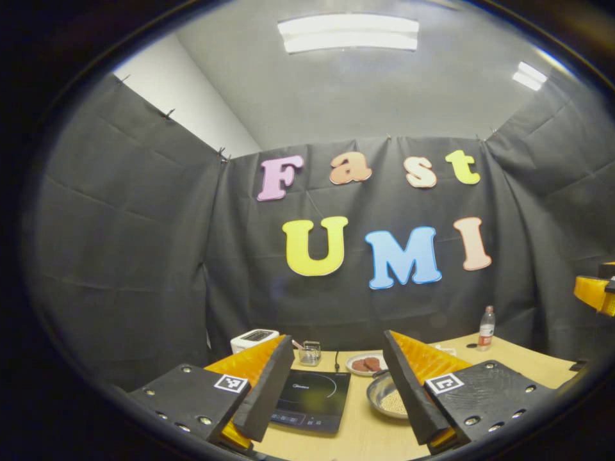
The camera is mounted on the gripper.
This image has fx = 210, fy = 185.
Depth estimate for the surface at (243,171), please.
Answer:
137.6 centimeters
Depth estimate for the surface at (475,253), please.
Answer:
77.7 centimeters
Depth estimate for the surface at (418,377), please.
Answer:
6.8 centimeters
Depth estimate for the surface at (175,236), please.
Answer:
100.5 centimeters
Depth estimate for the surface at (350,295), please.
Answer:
93.2 centimeters
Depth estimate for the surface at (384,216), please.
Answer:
99.4 centimeters
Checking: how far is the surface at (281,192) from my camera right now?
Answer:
122.0 centimeters
